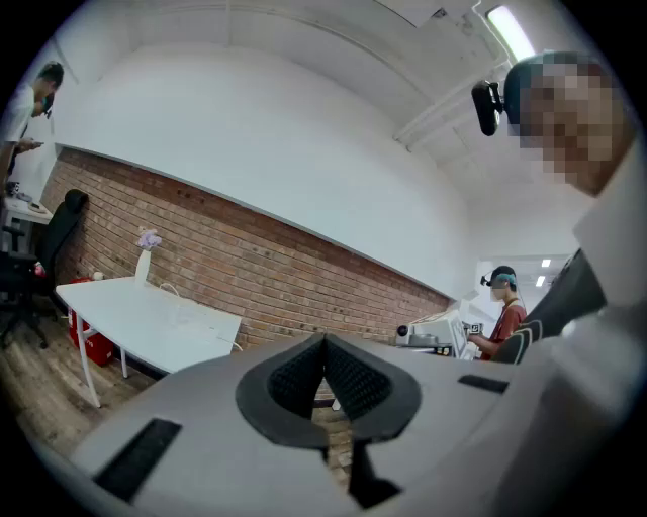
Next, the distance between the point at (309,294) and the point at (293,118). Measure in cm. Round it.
135
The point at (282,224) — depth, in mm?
1024
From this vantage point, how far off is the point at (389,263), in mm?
1201
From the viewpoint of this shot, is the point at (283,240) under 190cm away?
yes
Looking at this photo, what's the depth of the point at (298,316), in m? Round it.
1.05
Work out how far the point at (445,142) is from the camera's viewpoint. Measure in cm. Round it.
134
